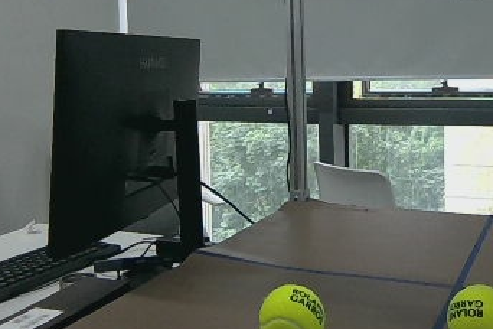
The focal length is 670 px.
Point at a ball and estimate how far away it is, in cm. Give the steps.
Position in the image: (291, 313)
Opposite edges: (260, 320), (325, 320)
Size in pixels = 325 - 260 = 65 px
Real size ≈ 6.6 cm
Distance = focal length * real size / size in pixels = 670 * 6.6 / 65 = 68.0 cm
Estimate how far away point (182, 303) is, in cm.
83.3
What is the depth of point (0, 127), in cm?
220.6
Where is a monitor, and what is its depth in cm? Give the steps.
Position in the image: (126, 159)
Opposite edges: (125, 228), (132, 35)
Size in pixels = sqrt((132 - 125)^2 + (228 - 35)^2) = 193 px
Real size ≈ 31.2 cm
Distance = focal length * real size / size in pixels = 670 * 31.2 / 193 = 108.3 cm
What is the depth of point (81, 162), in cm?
95.0
